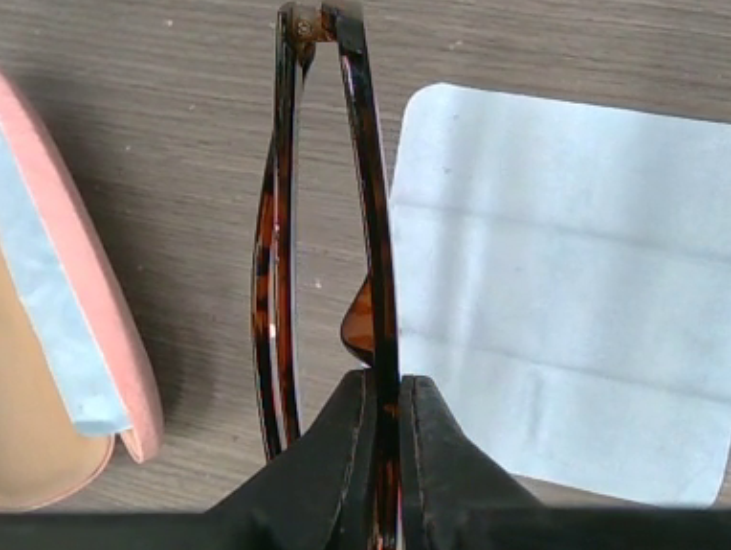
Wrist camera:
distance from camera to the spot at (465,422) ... 11.0 inches
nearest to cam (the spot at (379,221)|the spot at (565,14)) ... the spot at (379,221)
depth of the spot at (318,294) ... 11.6 inches
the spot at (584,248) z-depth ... 10.5 inches
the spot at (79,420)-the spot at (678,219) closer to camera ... the spot at (678,219)
